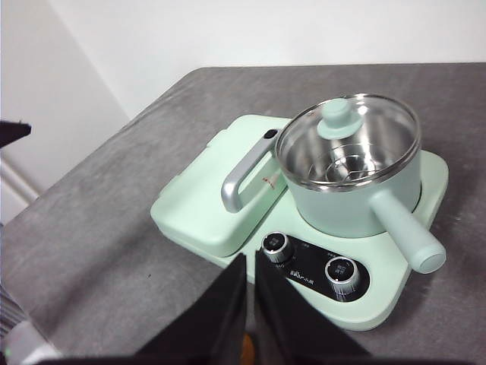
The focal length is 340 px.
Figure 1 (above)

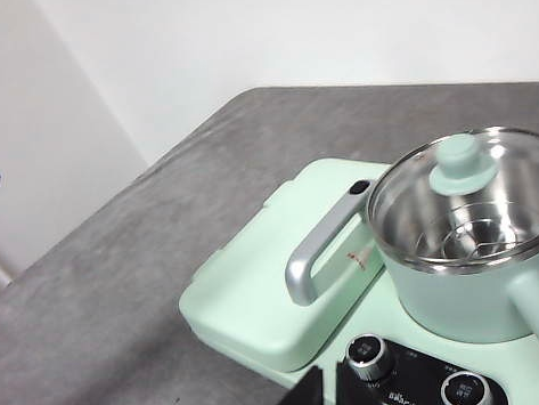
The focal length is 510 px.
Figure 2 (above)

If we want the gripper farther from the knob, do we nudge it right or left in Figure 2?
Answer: Left.
